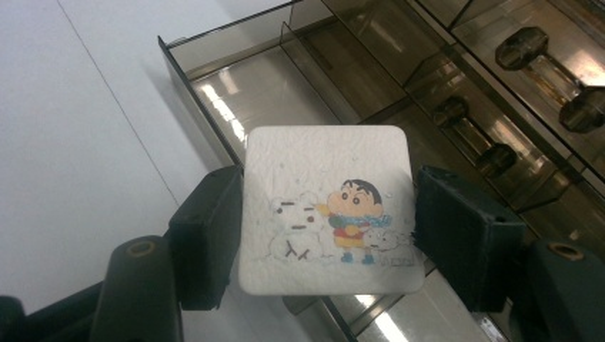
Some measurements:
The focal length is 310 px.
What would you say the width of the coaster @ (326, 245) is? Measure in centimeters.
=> My estimate is 4.9 cm.
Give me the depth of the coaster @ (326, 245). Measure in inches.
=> Depth: 3.3 in.
